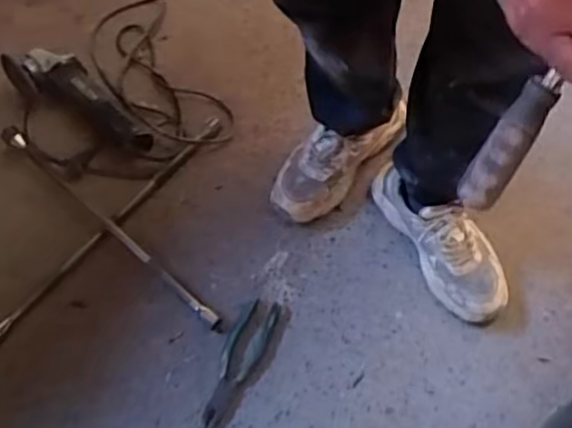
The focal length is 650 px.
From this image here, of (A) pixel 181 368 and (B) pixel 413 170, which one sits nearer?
(B) pixel 413 170

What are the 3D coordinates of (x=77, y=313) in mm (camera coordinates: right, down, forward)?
(-325, 156, 1045)

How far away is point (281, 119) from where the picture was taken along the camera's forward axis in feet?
3.748

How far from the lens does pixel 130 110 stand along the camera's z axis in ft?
3.748

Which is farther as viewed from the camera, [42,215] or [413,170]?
[42,215]

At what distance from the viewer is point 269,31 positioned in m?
1.212

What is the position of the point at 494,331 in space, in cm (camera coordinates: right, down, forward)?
(31.1, 17.5, 95.3)

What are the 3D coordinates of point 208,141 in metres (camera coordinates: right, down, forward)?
(-0.132, -0.125, 1.135)

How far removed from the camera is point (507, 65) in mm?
646

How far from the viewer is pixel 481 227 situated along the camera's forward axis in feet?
3.308

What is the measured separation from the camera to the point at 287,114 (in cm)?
114.8

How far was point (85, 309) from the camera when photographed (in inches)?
41.33

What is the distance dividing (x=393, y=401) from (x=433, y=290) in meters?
0.177

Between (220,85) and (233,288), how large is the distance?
0.389 metres

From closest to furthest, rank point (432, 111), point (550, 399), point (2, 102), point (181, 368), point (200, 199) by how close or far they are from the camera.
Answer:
point (432, 111) → point (550, 399) → point (181, 368) → point (200, 199) → point (2, 102)

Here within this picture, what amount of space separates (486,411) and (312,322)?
0.282m

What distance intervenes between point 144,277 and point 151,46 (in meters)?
0.452

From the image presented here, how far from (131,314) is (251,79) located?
46.4 centimetres

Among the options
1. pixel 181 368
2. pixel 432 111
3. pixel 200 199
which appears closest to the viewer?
pixel 432 111

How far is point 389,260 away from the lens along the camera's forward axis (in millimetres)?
1013

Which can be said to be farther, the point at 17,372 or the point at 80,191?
the point at 80,191

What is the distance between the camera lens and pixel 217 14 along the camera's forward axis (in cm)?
125.3

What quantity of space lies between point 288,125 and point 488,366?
51.7cm
